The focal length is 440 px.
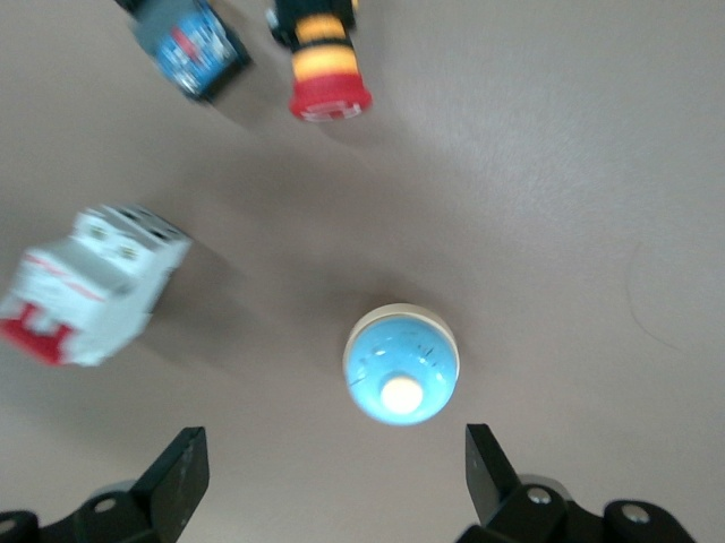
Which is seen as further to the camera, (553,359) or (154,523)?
(553,359)

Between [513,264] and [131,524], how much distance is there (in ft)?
0.657

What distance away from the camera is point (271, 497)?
29.2 centimetres

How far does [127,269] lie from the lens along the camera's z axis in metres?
0.208

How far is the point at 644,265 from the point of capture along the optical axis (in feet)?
0.748

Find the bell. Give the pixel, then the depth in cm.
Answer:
(401,363), 21.5 cm

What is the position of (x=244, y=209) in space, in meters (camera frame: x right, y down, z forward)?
(-0.066, -0.035, 0.240)

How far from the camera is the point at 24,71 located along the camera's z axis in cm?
23.0

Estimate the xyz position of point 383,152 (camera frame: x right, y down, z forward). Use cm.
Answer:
(0.9, -6.2, 22.5)

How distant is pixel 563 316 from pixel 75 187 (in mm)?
282

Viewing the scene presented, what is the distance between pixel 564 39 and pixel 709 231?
0.121 metres

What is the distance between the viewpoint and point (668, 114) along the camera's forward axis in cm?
20.8

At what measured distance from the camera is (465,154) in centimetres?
22.2

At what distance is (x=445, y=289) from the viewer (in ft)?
0.793

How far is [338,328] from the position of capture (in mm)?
254

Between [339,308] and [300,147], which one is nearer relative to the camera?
[300,147]

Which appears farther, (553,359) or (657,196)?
(553,359)

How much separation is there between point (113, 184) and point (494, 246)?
212mm
